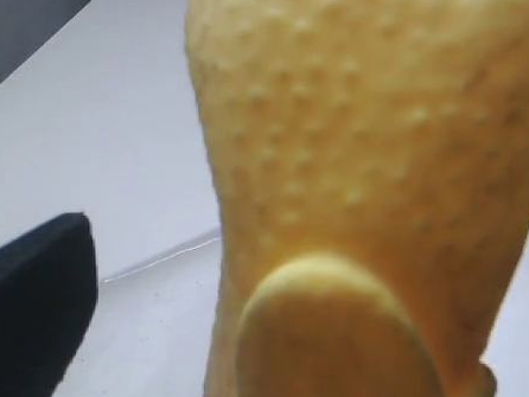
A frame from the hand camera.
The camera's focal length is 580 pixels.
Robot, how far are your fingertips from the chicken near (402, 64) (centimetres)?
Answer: My estimate: 5.7 centimetres.
